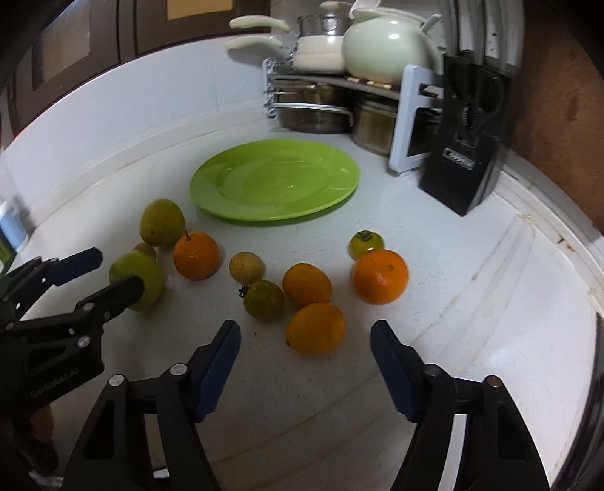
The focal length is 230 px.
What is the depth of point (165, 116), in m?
0.388
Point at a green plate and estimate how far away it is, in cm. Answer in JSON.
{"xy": [278, 178], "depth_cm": 29.2}
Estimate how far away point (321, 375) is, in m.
0.139
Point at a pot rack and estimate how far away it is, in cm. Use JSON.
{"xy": [420, 89], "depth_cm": 21.8}
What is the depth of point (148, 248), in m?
0.185
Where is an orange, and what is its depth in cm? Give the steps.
Position in the image: (380, 275)
Endpoints: (380, 249), (380, 304)
Span in pixels = 304 - 249 = 55 px
Physical span ≈ 3.9 cm
Distance from the camera = focal length * physical span / span in pixels = 230 * 3.9 / 55 = 16.3 cm
